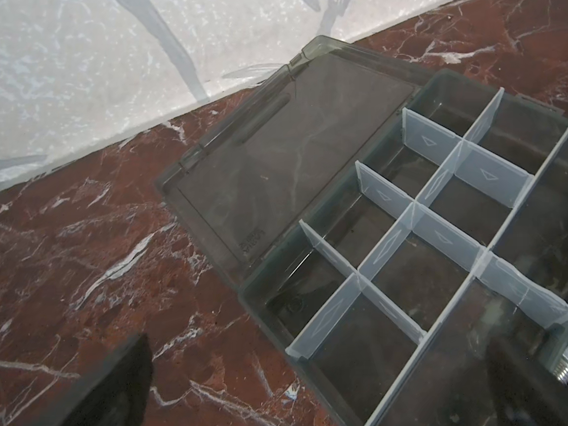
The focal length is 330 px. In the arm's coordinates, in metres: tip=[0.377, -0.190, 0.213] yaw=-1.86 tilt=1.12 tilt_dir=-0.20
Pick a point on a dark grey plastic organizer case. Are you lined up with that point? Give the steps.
Dark grey plastic organizer case: at (407, 212)
Where the gripper would land if it went straight down: (369, 405)
Error right in the image ~ 0.048 m
Error up in the image ~ 0.125 m
Image right, in the arm's axes = (cos(yaw), sin(yaw)) = (cos(-1.86), sin(-1.86)) = (-0.285, -0.958)
Image up, in the arm's axes = (-sin(yaw), cos(yaw)) = (0.958, -0.285)
Move = error right * image right + error up * image up = 0.048 * (-0.285, -0.958) + 0.125 * (0.958, -0.285) = (0.106, -0.082) m
Goal = tip + move = (0.377, -0.190) + (0.106, -0.082) = (0.483, -0.272) m
Distance to move = sqrt(0.106**2 + (-0.082)**2) = 0.134 m
Lined up (within 0.02 m)? 0.134 >= 0.02, so no
